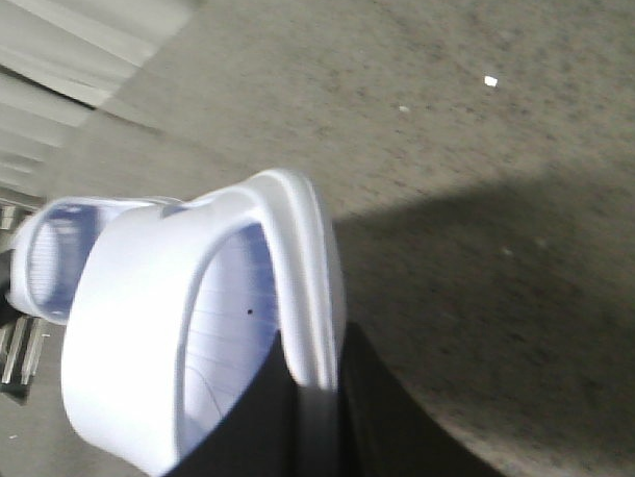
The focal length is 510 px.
How much more distant from the viewpoint is the point at (356, 101) than the point at (178, 240)?
9 inches

What's the depth of the point at (615, 246) in this frame?
8 inches

Which is at less depth: the point at (525, 423) or the point at (46, 124)?
the point at (525, 423)

What's the z-distance of the point at (581, 374) from the camera?
7 inches

How far does the point at (491, 325) lie from the point of view of this shot?
9 inches

